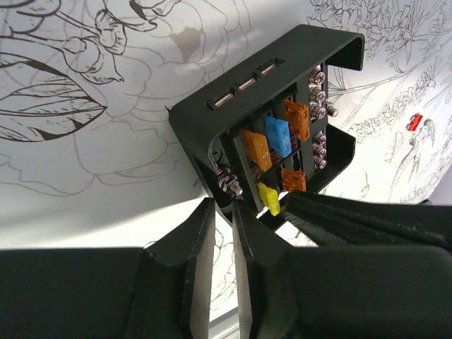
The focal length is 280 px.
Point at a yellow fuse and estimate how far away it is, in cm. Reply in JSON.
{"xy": [269, 195], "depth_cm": 13.7}
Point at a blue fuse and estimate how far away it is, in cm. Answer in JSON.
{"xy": [277, 127], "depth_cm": 11.6}
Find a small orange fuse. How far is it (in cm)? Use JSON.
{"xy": [297, 113], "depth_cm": 12.0}
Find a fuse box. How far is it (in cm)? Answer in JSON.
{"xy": [256, 135], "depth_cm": 11.7}
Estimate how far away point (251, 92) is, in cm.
10.8
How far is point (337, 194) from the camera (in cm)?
27.8
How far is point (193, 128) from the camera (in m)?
0.10
